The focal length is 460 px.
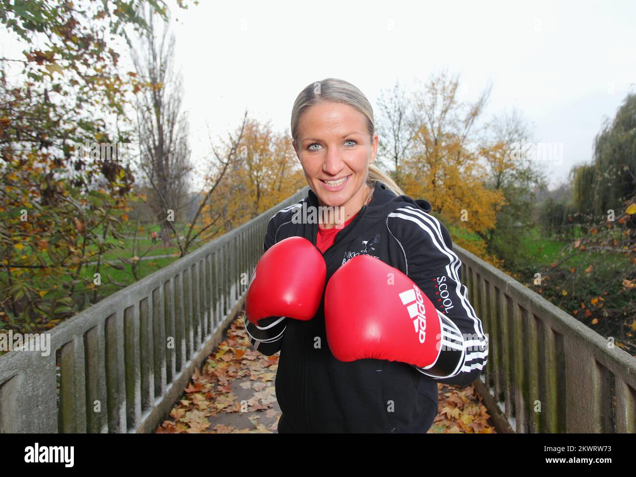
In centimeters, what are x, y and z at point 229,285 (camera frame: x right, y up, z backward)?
(-98, -53, -513)

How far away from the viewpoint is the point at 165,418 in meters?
3.10

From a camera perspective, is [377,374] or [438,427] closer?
[377,374]

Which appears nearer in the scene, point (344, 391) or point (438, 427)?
point (344, 391)

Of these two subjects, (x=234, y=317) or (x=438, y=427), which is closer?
(x=438, y=427)

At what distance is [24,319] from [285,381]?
8.03 feet

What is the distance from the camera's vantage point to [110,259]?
15.5ft

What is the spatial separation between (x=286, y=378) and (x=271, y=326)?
181mm

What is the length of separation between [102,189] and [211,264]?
1156 millimetres

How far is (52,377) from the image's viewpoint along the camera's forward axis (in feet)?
5.66

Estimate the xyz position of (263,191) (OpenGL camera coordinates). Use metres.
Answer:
(-1.85, 1.61, -15.68)

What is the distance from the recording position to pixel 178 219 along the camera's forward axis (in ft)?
32.2

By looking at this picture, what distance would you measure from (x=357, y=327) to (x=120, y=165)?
11.3ft

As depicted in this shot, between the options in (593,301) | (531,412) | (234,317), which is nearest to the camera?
(531,412)

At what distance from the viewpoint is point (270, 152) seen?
15992 mm

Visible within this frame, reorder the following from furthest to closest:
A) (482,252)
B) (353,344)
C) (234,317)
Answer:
(482,252) > (234,317) > (353,344)

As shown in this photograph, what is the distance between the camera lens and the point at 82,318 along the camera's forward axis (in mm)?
2031

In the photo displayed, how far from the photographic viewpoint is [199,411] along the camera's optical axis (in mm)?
3307

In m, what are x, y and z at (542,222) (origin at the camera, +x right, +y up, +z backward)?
(11.24, 0.78, -23.17)

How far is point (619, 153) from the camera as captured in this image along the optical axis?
14492 mm

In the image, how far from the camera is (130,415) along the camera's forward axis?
8.57 ft

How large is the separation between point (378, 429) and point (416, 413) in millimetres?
138

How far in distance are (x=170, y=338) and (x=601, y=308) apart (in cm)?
549
